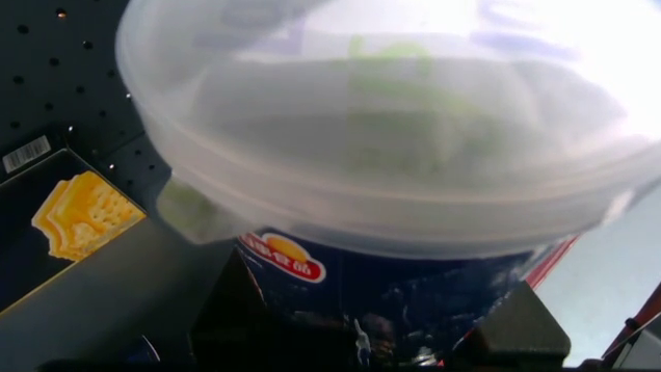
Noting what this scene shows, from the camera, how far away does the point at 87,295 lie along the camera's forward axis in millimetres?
276

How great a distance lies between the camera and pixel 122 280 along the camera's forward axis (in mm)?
280

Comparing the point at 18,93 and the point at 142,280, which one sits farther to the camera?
the point at 142,280

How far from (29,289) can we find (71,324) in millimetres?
52

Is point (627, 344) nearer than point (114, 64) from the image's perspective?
No

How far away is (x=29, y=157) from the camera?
226 mm

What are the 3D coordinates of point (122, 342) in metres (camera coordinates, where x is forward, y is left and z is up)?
(0.256, 0.158, -0.119)

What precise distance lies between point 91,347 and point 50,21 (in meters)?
0.229

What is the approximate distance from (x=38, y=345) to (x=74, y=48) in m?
0.223

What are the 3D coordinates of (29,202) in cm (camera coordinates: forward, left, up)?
(23.2, 20.7, -1.1)

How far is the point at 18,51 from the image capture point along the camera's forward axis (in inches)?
8.38

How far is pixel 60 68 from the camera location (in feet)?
0.761

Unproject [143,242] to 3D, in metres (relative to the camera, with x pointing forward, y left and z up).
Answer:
(0.298, 0.164, -0.050)

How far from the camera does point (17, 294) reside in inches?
10.75

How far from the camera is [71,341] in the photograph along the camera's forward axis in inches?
10.12

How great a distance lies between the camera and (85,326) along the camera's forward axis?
262 mm

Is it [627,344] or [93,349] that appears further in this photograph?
[627,344]

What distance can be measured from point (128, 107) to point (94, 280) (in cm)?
14.7

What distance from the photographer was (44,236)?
255 millimetres

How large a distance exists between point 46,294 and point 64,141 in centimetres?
14.0

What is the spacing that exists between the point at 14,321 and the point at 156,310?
0.117 m
